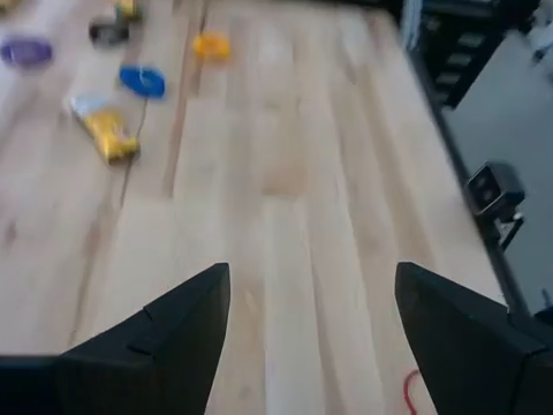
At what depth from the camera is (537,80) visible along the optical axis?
7.462 ft

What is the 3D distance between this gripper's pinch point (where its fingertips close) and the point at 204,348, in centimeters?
4.1

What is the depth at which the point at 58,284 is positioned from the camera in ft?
0.955

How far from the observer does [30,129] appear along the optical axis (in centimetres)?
37.9

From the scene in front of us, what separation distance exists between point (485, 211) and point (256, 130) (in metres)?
0.259

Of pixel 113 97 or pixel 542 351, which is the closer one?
pixel 542 351

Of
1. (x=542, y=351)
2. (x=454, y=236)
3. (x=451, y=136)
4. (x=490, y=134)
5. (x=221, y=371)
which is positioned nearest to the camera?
(x=542, y=351)

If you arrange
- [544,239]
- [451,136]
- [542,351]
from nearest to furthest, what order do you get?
[542,351], [451,136], [544,239]

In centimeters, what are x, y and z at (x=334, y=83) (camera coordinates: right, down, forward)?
(7.8, -16.7, 50.3)

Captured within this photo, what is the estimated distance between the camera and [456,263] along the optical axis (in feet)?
1.170

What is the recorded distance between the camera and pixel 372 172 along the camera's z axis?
0.417m

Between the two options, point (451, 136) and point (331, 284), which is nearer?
point (331, 284)

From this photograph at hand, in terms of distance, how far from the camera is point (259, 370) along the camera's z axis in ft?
0.903

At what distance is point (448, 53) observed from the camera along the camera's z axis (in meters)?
0.707

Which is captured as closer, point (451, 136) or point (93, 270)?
point (93, 270)

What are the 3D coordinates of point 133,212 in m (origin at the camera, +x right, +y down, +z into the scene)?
(-0.130, 0.005, 0.339)

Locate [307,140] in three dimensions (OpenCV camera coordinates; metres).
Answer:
(0.035, -0.078, 0.431)

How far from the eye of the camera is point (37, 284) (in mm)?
288

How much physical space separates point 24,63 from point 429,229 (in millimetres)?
487

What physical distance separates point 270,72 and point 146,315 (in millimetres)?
470

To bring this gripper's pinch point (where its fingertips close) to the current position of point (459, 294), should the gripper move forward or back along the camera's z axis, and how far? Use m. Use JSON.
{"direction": "back", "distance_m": 0.027}

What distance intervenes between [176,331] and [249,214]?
0.959 ft

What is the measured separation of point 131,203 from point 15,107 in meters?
0.181

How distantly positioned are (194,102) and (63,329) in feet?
0.907

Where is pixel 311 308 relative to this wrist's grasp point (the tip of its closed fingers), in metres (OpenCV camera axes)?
(0.018, 0.064, 0.201)

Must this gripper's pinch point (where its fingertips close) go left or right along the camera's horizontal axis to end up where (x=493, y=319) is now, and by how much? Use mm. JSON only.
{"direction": "right", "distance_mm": 30}

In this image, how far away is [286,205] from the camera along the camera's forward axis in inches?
14.61
